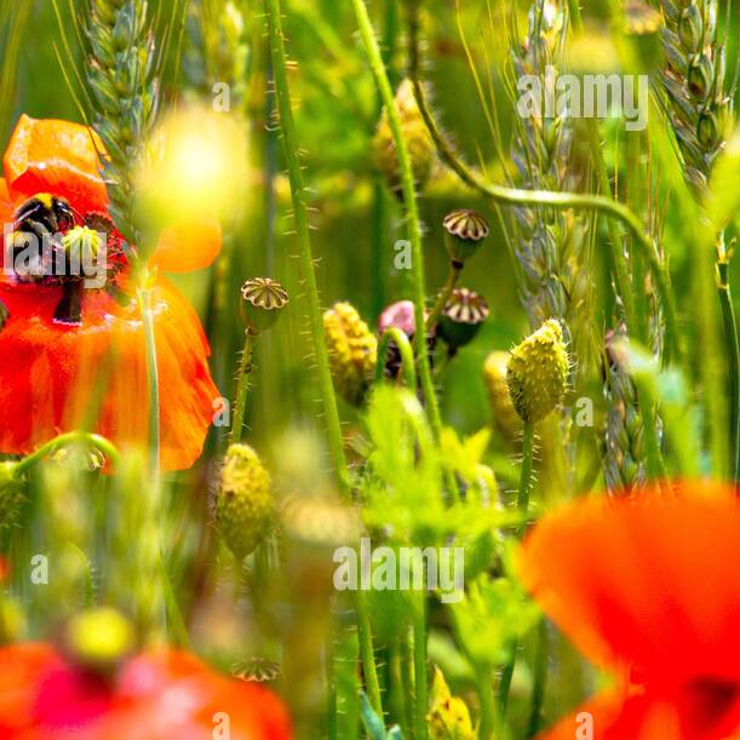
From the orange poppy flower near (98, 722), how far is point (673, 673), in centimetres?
9.1 cm
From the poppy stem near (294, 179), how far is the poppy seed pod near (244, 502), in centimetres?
6.6 cm
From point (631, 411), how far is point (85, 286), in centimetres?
11.8 cm
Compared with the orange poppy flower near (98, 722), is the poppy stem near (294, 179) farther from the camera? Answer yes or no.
yes
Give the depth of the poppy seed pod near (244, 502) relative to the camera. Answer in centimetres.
48.6 cm
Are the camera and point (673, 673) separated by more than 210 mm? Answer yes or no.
yes
